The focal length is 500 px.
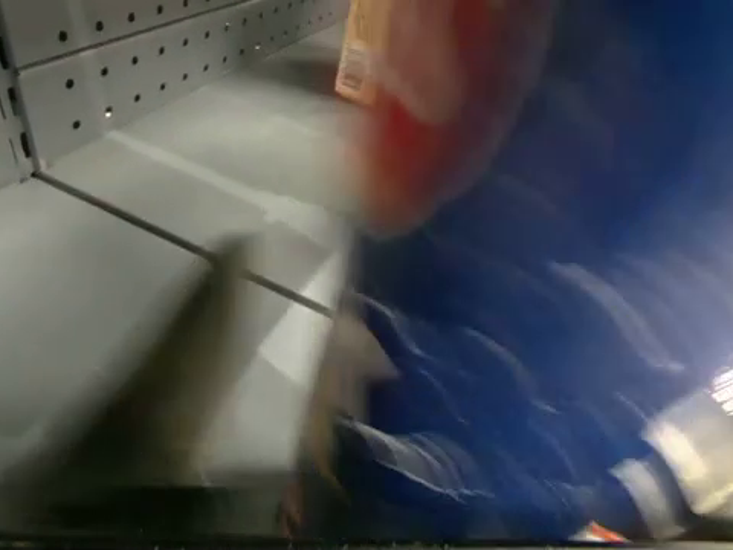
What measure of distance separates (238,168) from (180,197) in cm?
4.5

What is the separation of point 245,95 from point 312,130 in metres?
0.064

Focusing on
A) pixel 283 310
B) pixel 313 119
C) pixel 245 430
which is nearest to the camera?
pixel 245 430

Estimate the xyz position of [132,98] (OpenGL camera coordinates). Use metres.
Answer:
(-0.148, 0.111, -0.312)

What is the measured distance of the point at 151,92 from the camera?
32.4 centimetres

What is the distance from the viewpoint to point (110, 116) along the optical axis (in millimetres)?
302

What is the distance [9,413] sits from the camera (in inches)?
6.30

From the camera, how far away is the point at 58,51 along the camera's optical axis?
0.833 feet

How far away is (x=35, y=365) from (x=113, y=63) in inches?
7.72

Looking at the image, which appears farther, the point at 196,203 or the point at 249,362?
the point at 196,203

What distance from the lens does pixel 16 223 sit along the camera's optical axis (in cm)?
22.5

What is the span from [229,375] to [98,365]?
47mm

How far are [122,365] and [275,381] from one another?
5.6cm

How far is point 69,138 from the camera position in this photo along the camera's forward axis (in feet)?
0.919

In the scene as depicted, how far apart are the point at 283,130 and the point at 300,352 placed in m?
0.187

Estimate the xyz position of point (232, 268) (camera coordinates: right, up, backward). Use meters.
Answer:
(-0.062, 0.003, -0.232)

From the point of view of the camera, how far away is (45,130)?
0.265 metres

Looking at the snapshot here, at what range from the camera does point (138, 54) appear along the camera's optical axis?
0.303 meters

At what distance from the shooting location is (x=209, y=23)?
35.6 centimetres

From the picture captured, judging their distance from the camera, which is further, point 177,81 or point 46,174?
point 177,81

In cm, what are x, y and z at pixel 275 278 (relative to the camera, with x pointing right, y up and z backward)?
(-4.3, -0.2, -23.4)

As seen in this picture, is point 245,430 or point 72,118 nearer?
point 245,430

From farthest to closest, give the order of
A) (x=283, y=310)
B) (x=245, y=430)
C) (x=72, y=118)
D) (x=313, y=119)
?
(x=313, y=119), (x=72, y=118), (x=283, y=310), (x=245, y=430)
